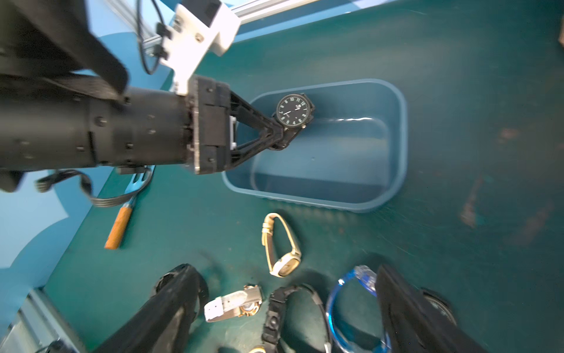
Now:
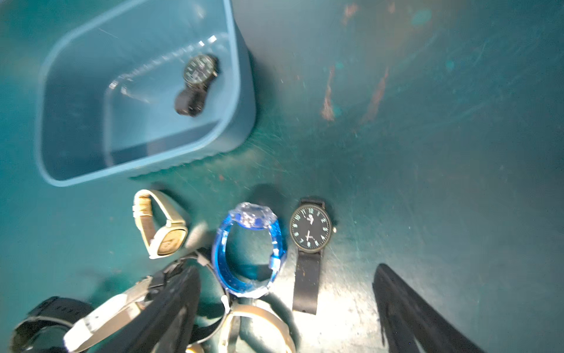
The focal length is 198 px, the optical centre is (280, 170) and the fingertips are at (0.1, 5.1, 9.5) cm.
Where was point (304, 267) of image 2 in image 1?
out of view
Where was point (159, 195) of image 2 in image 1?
[286, 223]
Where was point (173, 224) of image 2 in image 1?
[295, 253]
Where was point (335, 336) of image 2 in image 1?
out of view
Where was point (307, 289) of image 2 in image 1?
out of view
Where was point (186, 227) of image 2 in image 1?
[300, 259]
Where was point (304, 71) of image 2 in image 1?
[446, 170]
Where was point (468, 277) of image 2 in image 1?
out of view
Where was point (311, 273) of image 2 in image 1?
out of view
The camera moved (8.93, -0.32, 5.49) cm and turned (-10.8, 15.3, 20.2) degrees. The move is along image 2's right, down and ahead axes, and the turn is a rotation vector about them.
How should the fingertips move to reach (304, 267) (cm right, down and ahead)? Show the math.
Match in image 1: out of view, so can't triangulate
Depth ≈ 18.5 cm
Right of the camera ≈ 2.3 cm
Down from the camera ≈ 8.5 cm
Offset = (right, down, depth) - fingertips = (2.3, 8.5, 18.5) - (0.1, 5.1, 9.5) = (2.2, 3.4, 9.0) cm
Would the fingertips close on that exact spot? no
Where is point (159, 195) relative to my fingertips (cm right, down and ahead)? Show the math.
Match in image 1: (286, 223)
Lens distortion: small
Without the rotation = (286, 223) rotated by (10.8, -15.3, -20.2) degrees = (245, 190)
Disparity in x = 245 - 159 = 86 px
Pixels from centre = 245 - 280 = -35 px
Depth = (focal length * move right - pixels from centre * move ahead) / disparity = (198 * 8.93 - (-35) * 5.49) / 86 = (1768.14 - (-192.15)) / 86 = 1960.29 / 86 = 22.8 cm
Right of the camera ≈ -14.0 cm
Down from the camera ≈ 2.7 cm
Offset = (right, down, depth) - fingertips = (-14.0, 2.7, 22.8) - (0.1, 5.1, 9.5) = (-14.1, -2.4, 13.3) cm
Would the fingertips close on that exact spot? no
